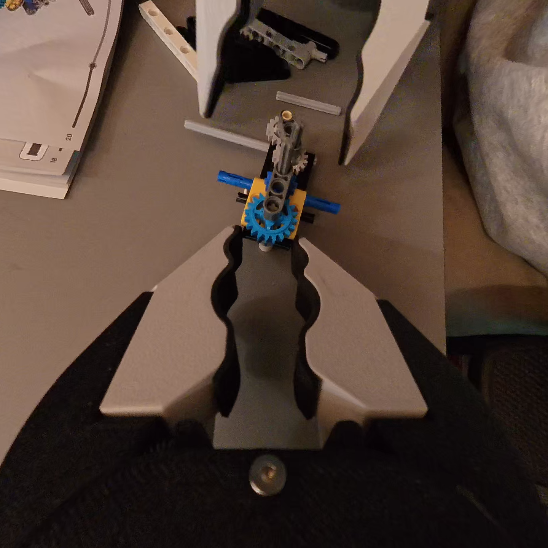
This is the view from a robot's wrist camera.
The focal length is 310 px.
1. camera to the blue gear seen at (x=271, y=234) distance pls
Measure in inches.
About 5 inches
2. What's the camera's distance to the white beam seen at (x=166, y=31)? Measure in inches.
About 7 inches
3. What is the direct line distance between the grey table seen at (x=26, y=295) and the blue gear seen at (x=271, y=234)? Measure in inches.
About 5 inches
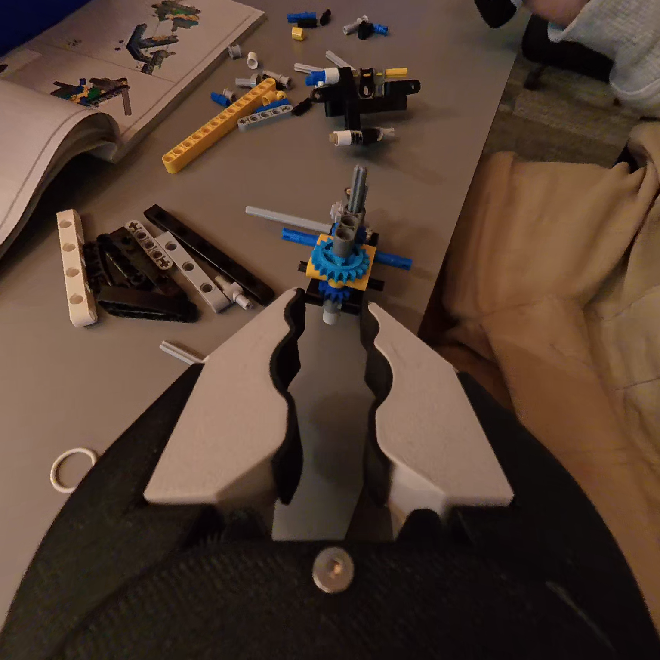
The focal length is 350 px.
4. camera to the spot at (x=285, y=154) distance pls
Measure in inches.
About 9 inches
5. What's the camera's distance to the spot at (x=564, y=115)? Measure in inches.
About 55 inches
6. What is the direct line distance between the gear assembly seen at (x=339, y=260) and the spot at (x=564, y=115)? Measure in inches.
About 72 inches
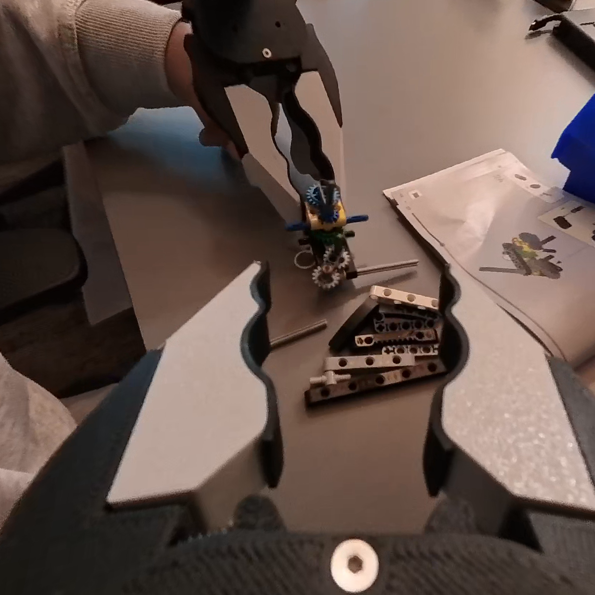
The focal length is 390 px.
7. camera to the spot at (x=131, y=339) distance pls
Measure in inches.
About 42 inches
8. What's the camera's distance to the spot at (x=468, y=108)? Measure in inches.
About 14 inches
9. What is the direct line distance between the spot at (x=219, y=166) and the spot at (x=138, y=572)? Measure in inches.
About 13 inches
